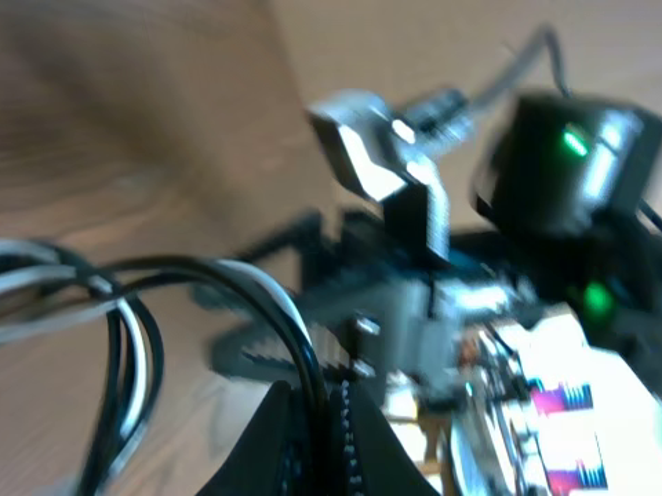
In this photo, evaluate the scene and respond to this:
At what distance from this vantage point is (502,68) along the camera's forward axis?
2.511ft

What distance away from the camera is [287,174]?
28.32 inches

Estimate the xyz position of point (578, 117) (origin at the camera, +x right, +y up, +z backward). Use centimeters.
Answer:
(11.2, 5.9, -20.5)

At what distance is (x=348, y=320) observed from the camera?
0.18 metres

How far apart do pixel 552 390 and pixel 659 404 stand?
86.95 inches

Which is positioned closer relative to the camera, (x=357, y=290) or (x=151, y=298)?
(x=357, y=290)

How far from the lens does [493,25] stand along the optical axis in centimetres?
74.6

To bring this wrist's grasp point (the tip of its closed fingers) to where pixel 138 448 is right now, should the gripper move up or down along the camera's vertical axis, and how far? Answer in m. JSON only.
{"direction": "down", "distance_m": 0.123}

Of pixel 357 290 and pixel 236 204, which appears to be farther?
pixel 236 204

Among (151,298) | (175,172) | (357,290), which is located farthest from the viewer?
(175,172)

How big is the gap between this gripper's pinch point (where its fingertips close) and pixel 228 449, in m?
0.40

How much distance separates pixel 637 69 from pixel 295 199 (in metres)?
0.59

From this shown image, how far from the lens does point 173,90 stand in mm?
489

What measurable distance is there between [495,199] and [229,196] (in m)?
0.38

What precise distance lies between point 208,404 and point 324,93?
0.62m

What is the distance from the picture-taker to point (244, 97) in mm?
643

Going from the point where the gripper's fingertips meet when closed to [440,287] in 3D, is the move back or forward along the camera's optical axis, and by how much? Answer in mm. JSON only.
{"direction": "forward", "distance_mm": 92}

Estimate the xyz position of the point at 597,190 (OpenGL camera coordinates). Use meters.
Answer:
(0.129, 0.028, -0.218)

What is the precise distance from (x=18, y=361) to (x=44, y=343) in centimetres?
2.0

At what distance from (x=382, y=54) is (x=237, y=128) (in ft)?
1.15

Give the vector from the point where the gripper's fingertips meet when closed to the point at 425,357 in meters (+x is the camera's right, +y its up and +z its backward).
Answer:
(0.043, -0.013, -0.095)

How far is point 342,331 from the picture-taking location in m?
0.19

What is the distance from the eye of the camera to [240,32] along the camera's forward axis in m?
0.68

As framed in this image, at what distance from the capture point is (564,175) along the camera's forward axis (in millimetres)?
214

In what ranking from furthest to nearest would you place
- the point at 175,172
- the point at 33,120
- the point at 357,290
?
1. the point at 175,172
2. the point at 33,120
3. the point at 357,290

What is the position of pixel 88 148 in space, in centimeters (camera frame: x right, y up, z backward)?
(-20.1, 8.3, -36.5)
